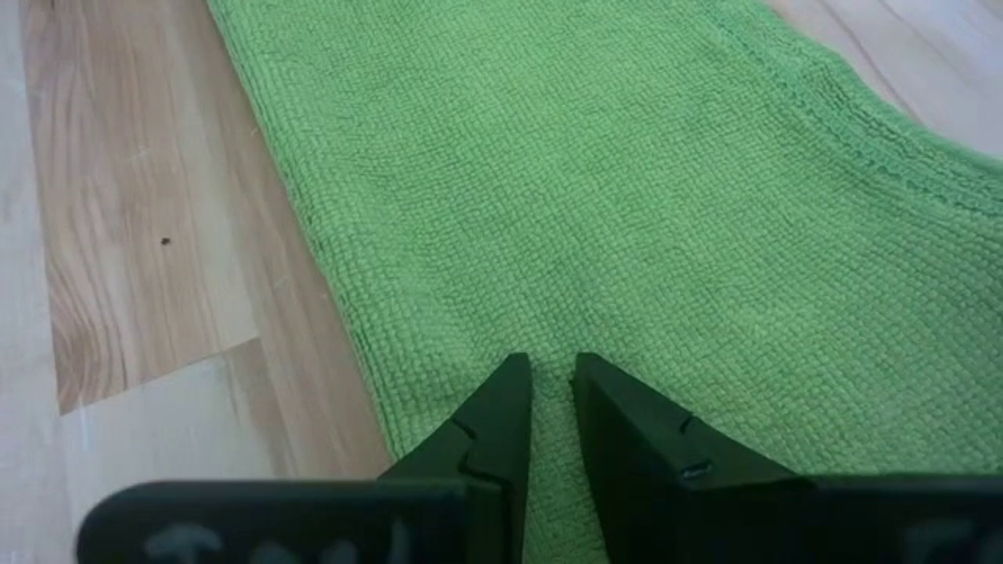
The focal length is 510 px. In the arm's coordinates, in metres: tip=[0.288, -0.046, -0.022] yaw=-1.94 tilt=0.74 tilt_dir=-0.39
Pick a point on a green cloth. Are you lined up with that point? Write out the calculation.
Green cloth: at (611, 177)
Spot straight below the gripper: (552, 369)
Error right in the picture ≈ 0.016 m
Error up in the picture ≈ 0.048 m
Picture right, in the arm's axes = (cos(yaw), sin(yaw)) = (cos(-1.94), sin(-1.94)) = (-0.361, -0.933)
Picture up, in the arm's axes = (-sin(yaw), cos(yaw)) = (0.933, -0.361)
Move = error right × picture right + error up × picture up = 0.016 × (-0.361, -0.933) + 0.048 × (0.933, -0.361) = (0.039, -0.032) m
Goal = tip + move = (0.288, -0.046) + (0.039, -0.032) = (0.327, -0.078) m
Distance to move = √(0.039² + (-0.032)²) = 0.050 m
Lined up (within 0.02 m)? 0.050 ≥ 0.02, so no
